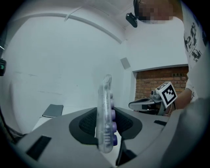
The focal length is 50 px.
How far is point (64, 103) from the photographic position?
45.3 centimetres

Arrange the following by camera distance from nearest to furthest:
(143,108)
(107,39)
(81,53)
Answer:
(143,108) → (81,53) → (107,39)

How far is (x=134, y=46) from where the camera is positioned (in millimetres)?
942

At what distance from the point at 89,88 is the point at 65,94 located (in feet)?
1.005

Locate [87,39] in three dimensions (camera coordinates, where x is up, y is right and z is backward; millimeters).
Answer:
(702, -280, -596)

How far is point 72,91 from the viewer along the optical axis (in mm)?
513

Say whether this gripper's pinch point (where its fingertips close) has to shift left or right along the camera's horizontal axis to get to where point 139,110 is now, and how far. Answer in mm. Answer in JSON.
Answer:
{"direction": "right", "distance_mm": 129}

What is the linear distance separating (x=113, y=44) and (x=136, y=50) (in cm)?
54.9

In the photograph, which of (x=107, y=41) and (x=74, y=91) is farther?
(x=107, y=41)

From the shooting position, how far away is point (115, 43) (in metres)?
0.954

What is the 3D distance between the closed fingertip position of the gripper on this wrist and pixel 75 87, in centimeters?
55.4

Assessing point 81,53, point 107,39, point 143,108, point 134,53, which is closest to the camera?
point 143,108

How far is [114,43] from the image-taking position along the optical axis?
0.916m

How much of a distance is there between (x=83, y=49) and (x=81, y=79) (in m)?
0.427

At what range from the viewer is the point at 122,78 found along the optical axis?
3.347 feet

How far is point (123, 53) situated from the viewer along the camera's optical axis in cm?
94.0

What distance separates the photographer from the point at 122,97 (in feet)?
3.333

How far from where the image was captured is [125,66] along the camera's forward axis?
1035 mm

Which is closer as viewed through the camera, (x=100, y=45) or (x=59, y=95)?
(x=59, y=95)

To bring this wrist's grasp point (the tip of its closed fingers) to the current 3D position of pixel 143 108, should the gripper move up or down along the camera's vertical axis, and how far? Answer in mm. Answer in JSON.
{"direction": "down", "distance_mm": 40}

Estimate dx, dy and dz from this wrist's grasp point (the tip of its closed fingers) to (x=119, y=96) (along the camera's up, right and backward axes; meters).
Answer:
(-0.197, 0.265, -0.846)

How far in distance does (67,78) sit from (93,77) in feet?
1.055

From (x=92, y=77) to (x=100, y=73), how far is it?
154 millimetres

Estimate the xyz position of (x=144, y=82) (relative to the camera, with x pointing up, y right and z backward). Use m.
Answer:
(0.021, 0.833, -0.884)

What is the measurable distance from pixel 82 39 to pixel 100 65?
498 mm

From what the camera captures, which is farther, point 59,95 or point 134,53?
point 134,53

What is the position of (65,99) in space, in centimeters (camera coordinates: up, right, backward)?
(-18.1, -45.3, -46.7)
